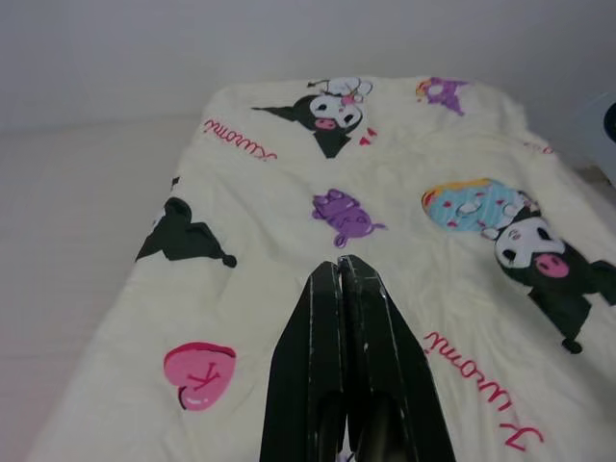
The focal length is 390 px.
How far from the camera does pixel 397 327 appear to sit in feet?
0.249

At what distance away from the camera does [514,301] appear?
482mm

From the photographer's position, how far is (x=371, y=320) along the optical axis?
0.076 metres

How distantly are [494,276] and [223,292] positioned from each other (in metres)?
0.342

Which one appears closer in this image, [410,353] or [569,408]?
[410,353]

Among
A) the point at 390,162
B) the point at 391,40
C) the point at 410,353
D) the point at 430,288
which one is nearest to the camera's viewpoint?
the point at 410,353

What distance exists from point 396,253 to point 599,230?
0.306 metres

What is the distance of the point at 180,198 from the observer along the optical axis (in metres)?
0.570

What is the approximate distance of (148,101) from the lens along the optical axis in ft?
2.837

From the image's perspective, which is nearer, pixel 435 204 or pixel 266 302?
pixel 266 302

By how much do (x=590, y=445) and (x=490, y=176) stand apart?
1.309 ft

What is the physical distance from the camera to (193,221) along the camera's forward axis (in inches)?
21.23

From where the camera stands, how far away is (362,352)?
7.0 centimetres

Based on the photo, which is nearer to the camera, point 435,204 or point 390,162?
point 435,204

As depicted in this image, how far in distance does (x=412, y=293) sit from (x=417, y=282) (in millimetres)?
19

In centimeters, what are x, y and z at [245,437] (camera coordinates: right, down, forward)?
(-5.9, 18.3, 35.4)

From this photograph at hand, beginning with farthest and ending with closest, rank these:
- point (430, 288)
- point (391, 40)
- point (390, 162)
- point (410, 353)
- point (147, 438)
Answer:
point (391, 40)
point (390, 162)
point (430, 288)
point (147, 438)
point (410, 353)

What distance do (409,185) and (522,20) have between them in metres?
0.541

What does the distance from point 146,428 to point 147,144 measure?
0.591 metres

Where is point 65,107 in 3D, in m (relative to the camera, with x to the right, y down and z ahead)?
(-0.535, -0.274, 0.850)

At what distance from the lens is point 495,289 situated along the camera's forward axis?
0.496 m

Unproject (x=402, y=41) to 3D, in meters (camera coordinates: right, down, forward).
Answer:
(0.198, -0.418, 0.855)

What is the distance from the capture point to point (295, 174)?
647 mm
